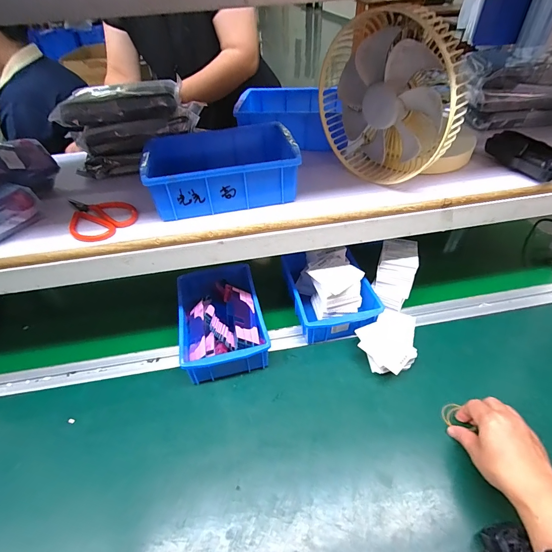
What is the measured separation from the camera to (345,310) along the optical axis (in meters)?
0.516

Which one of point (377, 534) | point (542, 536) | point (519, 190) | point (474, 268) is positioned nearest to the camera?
point (542, 536)

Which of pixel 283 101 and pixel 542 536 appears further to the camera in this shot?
pixel 283 101

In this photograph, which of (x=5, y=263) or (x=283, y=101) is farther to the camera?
(x=283, y=101)

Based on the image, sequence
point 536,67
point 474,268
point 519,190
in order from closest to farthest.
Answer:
point 519,190
point 536,67
point 474,268

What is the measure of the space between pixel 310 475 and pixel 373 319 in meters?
0.246

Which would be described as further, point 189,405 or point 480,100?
point 480,100

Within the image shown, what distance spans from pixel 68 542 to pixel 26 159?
1.563 feet

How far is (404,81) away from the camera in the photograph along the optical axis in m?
0.378

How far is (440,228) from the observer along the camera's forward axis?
18.14 inches

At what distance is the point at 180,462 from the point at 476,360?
479mm

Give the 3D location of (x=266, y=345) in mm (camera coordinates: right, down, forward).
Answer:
(-14, 102, 473)

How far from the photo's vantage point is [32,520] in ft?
1.273

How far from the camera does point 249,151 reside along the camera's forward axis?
0.492 m

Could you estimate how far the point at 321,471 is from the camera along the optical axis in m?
0.412

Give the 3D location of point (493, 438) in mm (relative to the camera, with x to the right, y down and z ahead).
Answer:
(244, 182, 363)

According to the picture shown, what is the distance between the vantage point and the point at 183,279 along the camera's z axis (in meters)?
0.571

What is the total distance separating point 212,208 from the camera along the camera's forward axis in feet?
1.375

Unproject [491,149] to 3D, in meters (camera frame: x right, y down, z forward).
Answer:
(0.320, -0.188, 0.482)

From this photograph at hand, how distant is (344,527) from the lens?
1.218 feet

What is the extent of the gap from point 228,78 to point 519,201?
2.147ft

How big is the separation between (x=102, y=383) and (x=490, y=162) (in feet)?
2.300

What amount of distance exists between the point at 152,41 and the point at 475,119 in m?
0.783
